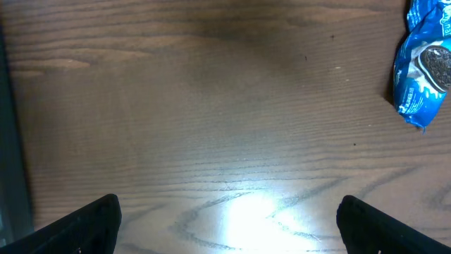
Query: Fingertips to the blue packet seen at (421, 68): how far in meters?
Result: 0.269 meters
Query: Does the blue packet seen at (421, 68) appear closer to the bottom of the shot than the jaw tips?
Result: no
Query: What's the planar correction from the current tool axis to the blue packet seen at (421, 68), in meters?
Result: right 0.206 meters, up 0.024 meters
